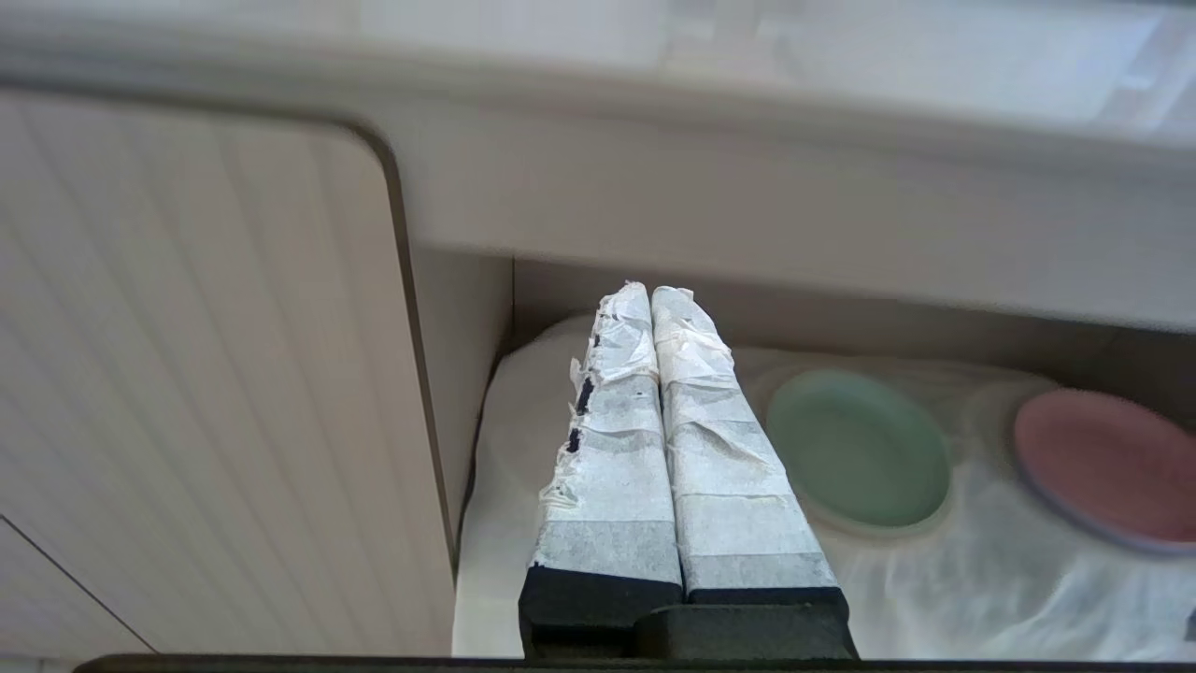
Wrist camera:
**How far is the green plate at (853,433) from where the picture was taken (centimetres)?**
67.9 centimetres

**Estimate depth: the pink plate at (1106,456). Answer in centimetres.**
67.0 centimetres

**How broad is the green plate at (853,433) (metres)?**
0.195 metres

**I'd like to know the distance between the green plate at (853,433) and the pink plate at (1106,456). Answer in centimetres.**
27.8 centimetres

